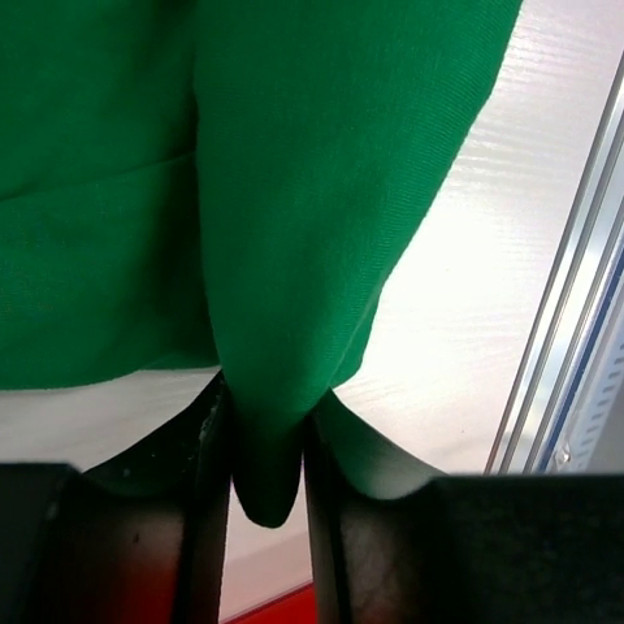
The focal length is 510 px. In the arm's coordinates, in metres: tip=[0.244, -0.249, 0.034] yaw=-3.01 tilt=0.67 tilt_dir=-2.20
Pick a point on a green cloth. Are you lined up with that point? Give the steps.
Green cloth: pixel (102, 189)
Going straight down, the gripper lands at: (221, 336)
Gap right in the image ≈ -0.035 m
Gap up in the image ≈ 0.056 m
Image right, in the arm's axes = (cos(yaw), sin(yaw)) = (cos(-3.01), sin(-3.01)) = (-0.991, -0.131)
Image up, in the arm's axes = (-sin(yaw), cos(yaw)) = (0.131, -0.991)
Move = gap right × image right + gap up × image up = -0.035 × (-0.991, -0.131) + 0.056 × (0.131, -0.991) = (0.042, -0.051) m
Goal = tip + move = (0.244, -0.249) + (0.042, -0.051) = (0.286, -0.300) m
Distance to move = √(0.042² + (-0.051)²) = 0.066 m
Lined up (within 0.02 m)? 0.066 ≥ 0.02, so no
